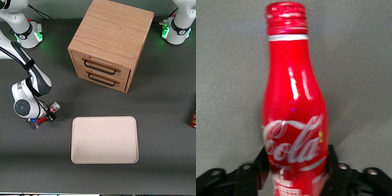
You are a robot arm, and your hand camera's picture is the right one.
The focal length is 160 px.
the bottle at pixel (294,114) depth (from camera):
10.6 cm
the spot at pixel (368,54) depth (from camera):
13.6 cm
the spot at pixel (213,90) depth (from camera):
13.5 cm
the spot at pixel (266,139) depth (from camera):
11.5 cm
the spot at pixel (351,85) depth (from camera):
14.3 cm
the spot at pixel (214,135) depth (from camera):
14.6 cm
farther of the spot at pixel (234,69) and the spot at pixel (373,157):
The spot at pixel (373,157)
